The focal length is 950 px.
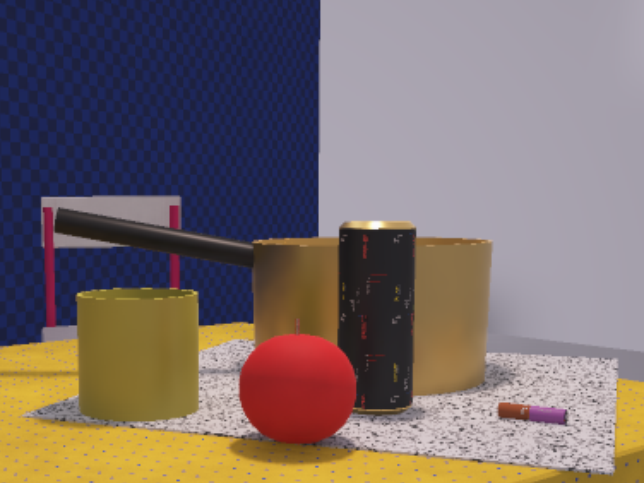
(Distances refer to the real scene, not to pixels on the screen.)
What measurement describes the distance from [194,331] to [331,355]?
0.133m

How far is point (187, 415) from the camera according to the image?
2.147 feet

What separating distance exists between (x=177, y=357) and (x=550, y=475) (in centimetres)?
25.3

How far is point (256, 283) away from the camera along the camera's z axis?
796 millimetres

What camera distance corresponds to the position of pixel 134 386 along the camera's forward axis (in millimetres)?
631

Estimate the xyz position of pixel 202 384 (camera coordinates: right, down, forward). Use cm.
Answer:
(-9.7, 11.7, 77.1)

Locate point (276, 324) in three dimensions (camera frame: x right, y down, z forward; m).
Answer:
(-0.036, 0.067, 0.765)

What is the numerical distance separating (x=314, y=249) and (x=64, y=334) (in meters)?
2.027

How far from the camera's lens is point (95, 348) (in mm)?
636

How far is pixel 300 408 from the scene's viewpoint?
0.552 m

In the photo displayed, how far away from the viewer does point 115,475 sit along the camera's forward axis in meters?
0.509

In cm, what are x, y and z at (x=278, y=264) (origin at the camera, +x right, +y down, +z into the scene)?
(-3.5, 1.9, 76.0)

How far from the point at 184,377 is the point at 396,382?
0.482 ft

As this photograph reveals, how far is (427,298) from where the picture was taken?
2.416ft

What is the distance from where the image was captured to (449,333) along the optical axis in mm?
749

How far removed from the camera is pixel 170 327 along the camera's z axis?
0.640 m
